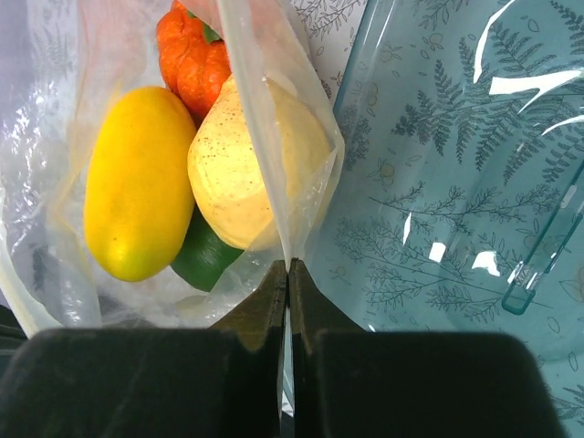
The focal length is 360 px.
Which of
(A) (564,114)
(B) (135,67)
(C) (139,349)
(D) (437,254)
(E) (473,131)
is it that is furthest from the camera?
(B) (135,67)

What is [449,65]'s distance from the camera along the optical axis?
229 mm

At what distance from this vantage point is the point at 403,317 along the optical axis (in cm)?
28.1

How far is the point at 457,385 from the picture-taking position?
3.1cm

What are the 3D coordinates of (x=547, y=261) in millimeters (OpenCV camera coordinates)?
(158, 24, 219)

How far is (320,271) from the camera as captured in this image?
0.317 meters

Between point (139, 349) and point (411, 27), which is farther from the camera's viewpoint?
point (411, 27)

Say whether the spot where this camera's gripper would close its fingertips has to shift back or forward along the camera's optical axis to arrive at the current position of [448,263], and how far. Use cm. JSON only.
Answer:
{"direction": "forward", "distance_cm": 10.5}

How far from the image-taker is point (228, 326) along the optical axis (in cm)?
8.1

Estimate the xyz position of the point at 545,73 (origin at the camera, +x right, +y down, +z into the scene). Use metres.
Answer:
(0.145, -0.086, 0.203)

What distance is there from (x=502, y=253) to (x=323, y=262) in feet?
0.450

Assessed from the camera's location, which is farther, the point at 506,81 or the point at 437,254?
the point at 437,254

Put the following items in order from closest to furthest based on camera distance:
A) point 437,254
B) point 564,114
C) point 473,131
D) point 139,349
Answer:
1. point 139,349
2. point 564,114
3. point 473,131
4. point 437,254

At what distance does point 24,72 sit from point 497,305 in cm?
71.7

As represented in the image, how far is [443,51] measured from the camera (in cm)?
23.0

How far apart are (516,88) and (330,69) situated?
12.8 cm

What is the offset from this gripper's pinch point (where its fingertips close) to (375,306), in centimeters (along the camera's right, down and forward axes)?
(6.9, 4.9, 14.4)

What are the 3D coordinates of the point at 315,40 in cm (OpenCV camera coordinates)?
(1.8, -14.3, 27.9)

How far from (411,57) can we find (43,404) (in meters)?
0.267

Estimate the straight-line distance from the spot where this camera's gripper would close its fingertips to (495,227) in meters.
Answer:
0.159

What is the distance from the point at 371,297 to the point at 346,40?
0.200m

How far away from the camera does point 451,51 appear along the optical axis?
0.746ft

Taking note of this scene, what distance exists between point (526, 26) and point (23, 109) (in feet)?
2.221

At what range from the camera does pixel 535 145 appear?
21.2 centimetres

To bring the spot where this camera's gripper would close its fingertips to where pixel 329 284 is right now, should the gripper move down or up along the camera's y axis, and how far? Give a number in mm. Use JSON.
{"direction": "down", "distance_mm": 34}

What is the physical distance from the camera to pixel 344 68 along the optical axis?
0.270 meters

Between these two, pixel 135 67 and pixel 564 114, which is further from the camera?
pixel 135 67
